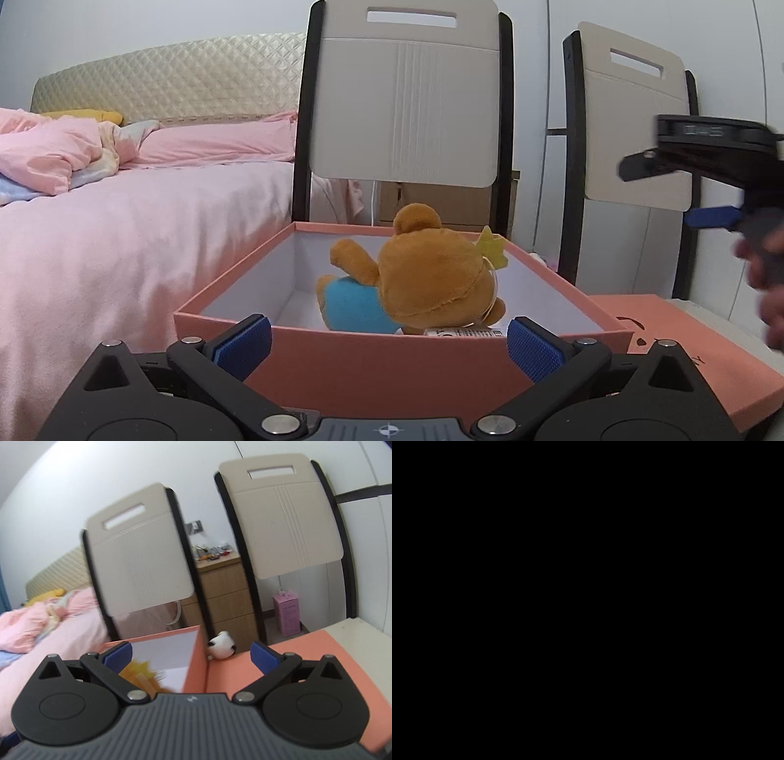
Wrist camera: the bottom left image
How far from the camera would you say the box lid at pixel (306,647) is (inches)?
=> The box lid at pixel (306,647) appears at a camera distance of 13.6 in.
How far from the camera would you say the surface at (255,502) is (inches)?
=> The surface at (255,502) appears at a camera distance of 16.0 in.
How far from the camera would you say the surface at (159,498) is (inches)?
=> The surface at (159,498) appears at a camera distance of 17.8 in.
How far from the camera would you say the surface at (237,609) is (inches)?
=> The surface at (237,609) appears at a camera distance of 38.7 in.
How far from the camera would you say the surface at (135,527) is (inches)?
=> The surface at (135,527) appears at a camera distance of 19.0 in.
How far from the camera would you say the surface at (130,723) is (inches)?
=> The surface at (130,723) appears at a camera distance of 1.7 in.
